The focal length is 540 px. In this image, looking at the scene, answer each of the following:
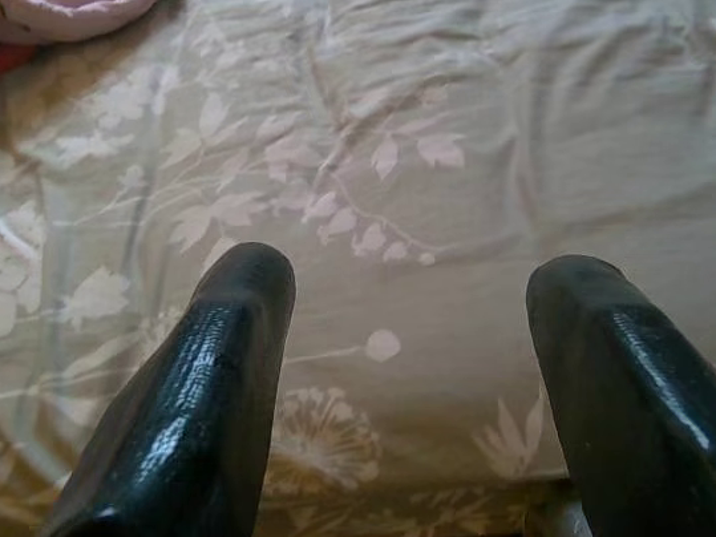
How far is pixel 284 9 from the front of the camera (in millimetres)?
479

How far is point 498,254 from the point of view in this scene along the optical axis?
337mm

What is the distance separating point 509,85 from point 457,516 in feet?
1.048

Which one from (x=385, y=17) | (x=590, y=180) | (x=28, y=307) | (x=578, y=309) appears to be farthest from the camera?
(x=385, y=17)

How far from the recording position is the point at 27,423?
1.161 feet

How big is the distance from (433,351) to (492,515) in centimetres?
13.7

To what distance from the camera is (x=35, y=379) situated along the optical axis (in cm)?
36.3

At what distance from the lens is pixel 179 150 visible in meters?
0.427

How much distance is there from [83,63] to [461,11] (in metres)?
0.349

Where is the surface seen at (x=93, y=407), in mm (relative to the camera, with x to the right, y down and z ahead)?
(-173, 91, 353)

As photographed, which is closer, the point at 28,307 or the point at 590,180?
the point at 590,180

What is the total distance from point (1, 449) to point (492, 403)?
0.316 meters

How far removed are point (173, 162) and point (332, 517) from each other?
11.82 inches

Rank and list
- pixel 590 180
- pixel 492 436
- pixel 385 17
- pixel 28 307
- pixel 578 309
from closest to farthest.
pixel 578 309, pixel 492 436, pixel 590 180, pixel 28 307, pixel 385 17

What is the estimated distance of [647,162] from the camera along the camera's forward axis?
342 millimetres

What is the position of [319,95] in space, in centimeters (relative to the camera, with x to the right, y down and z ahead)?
(-3.2, -14.0, 42.5)

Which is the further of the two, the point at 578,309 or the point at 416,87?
the point at 416,87

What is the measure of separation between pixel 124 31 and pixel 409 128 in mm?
310

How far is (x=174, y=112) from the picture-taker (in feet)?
1.469

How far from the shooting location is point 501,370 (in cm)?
31.1

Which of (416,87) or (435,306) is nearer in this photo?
(435,306)

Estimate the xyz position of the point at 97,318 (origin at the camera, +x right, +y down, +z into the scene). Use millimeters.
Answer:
(-182, 35, 375)

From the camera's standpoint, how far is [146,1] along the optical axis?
1.623 ft
